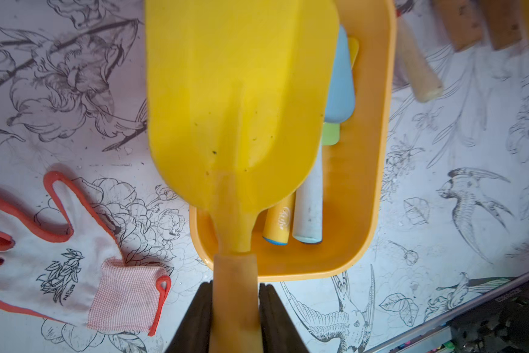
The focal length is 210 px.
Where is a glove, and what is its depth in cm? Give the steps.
Location: (27, 270)
Opposite edges: (45, 316), (73, 185)
Apparent span = √((73 − 45)² + (316 − 185)²) = 134 px
Actual span ≈ 12.1 cm
Distance from the camera = focal length × actual span / apparent span = 210 × 12.1 / 134 = 19.0 cm
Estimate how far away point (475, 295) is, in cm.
29.6
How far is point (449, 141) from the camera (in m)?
0.26
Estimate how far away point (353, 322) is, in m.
0.27
